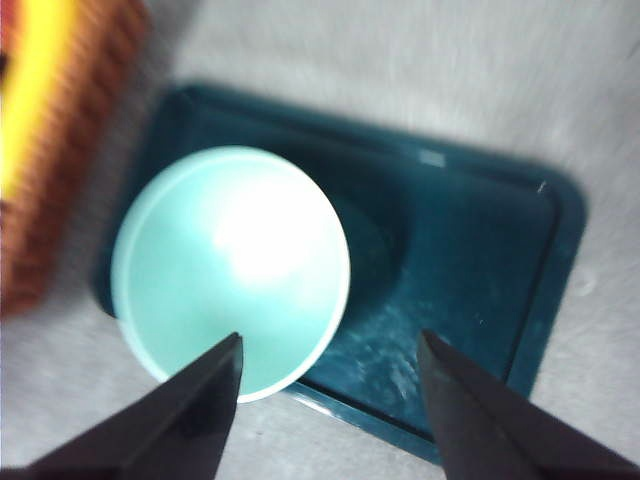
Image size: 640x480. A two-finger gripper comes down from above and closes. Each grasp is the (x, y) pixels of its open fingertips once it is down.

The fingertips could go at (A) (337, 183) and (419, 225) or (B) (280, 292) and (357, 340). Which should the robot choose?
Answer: B

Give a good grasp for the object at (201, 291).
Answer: [[254, 267], [269, 146]]

